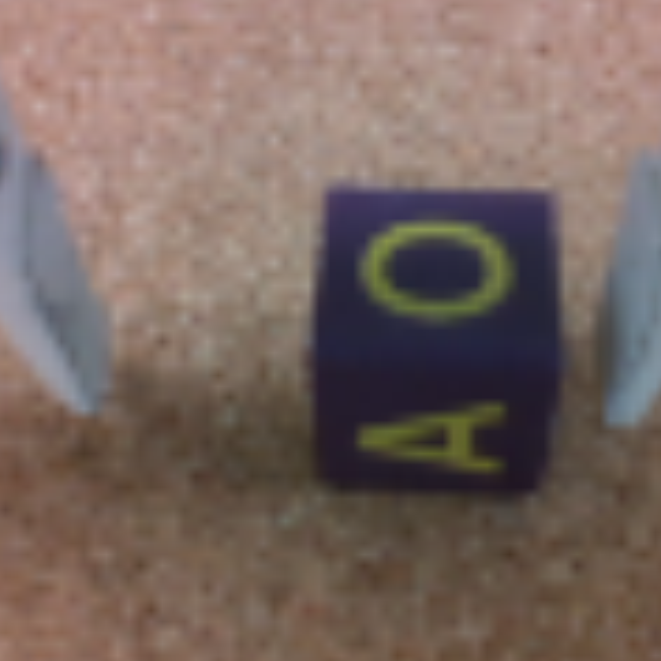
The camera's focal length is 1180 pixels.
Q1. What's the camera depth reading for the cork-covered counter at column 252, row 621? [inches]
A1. 6.5

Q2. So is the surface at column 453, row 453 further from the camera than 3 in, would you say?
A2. yes

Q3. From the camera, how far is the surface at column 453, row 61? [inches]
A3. 9.3

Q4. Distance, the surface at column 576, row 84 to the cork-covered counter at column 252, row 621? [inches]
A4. 4.9

